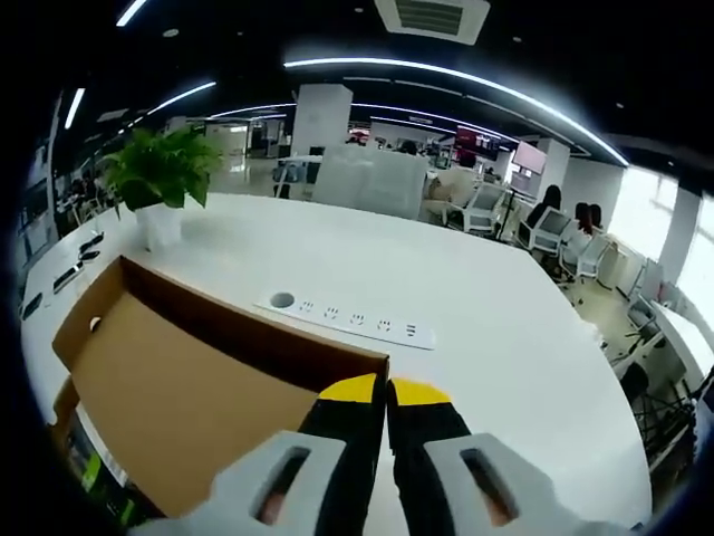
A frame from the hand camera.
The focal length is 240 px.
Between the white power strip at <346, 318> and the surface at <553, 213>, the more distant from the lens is the surface at <553, 213>.
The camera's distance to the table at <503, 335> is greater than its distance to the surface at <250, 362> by 0.22 meters.
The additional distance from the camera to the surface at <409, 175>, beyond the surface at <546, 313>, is 0.44 meters.
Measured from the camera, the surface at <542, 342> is 0.35 meters away.
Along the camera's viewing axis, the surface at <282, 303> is 0.36 meters out.
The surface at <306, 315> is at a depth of 0.35 meters.
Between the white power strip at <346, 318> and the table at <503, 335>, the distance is 0.28 meters.
